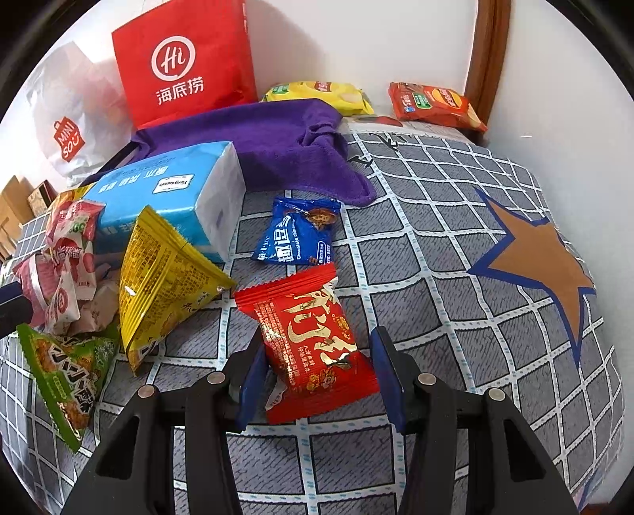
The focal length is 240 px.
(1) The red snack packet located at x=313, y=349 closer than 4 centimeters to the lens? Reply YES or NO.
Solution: NO.
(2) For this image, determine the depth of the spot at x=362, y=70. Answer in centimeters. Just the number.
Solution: 35.9
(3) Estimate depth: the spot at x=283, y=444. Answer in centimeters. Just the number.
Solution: 8.9
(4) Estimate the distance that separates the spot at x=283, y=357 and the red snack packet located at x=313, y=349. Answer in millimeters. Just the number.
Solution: 13
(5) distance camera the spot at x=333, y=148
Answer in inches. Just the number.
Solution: 7.2
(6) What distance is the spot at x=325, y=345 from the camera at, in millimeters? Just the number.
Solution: 100
